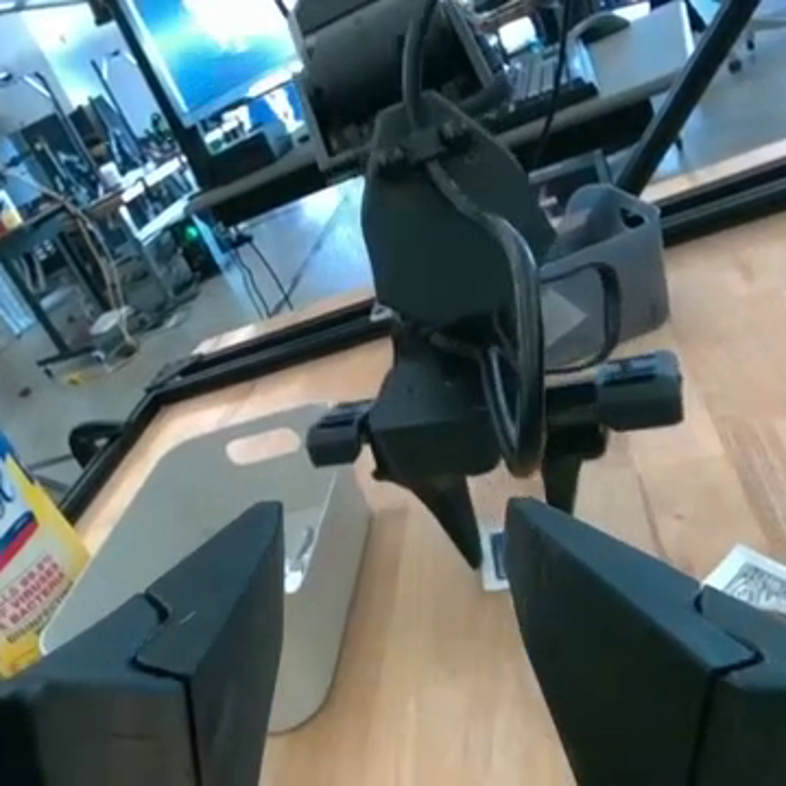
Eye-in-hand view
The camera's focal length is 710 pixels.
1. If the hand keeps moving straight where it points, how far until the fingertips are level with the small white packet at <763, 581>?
0.161 metres ahead.
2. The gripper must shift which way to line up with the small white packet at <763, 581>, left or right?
My answer: right.
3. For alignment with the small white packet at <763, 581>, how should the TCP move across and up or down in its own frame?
You'd move 0.178 metres right and 0.121 metres down.
